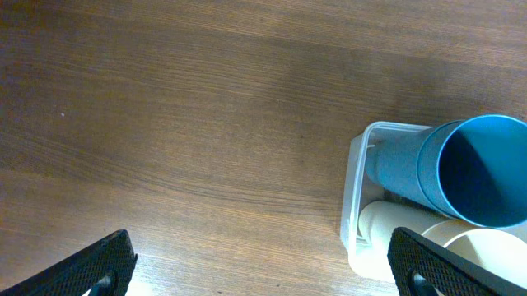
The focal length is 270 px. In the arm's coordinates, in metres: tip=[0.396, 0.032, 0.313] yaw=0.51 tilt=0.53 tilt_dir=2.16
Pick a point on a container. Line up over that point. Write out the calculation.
Container: at (352, 205)
Spot straight below the gripper: (272, 186)
Gap right in the picture ≈ 0.103 m
Gap up in the picture ≈ -0.017 m
Picture right, in the arm's axes = (cos(yaw), sin(yaw)) = (cos(0.51), sin(0.51)) = (0.873, 0.488)
Picture up, in the arm's axes = (-sin(yaw), cos(yaw)) = (-0.488, 0.873)
Move = gap right * picture right + gap up * picture up = 0.103 * (0.873, 0.488) + (-0.017) * (-0.488, 0.873) = (0.098, 0.035) m
New position = tip + move = (0.396, 0.032) + (0.098, 0.035) = (0.494, 0.067) m
Distance to move = sqrt(0.098^2 + 0.035^2) = 0.104 m
Lined up already (within 0.02 m)? 0.104 >= 0.02, so no
